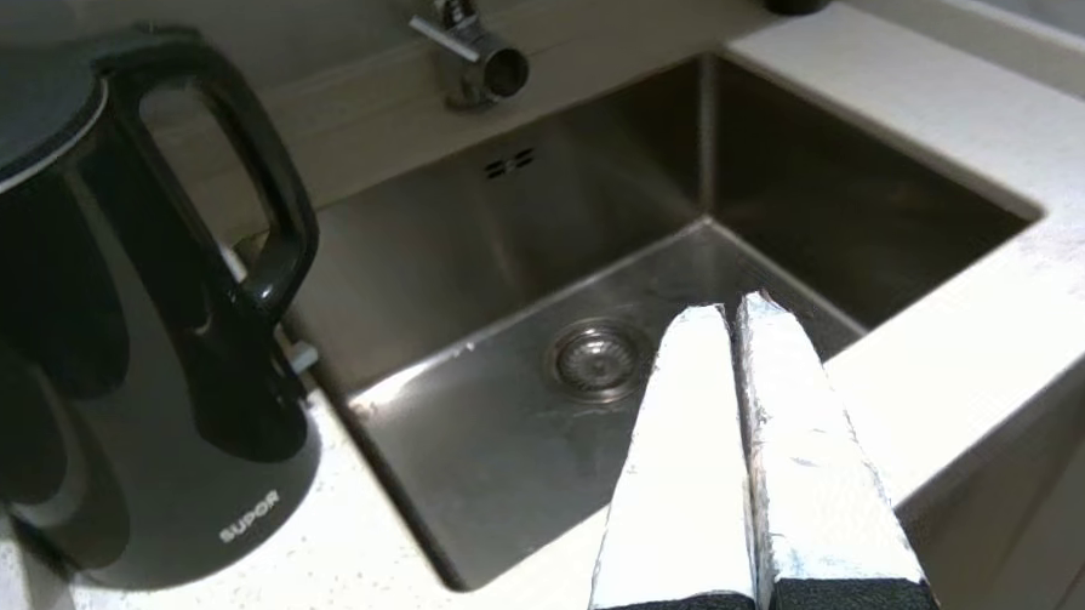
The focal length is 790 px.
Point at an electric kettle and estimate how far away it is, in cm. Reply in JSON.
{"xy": [63, 312], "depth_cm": 29.2}
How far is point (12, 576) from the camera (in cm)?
35.9
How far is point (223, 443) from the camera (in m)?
0.377
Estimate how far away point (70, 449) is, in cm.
32.7
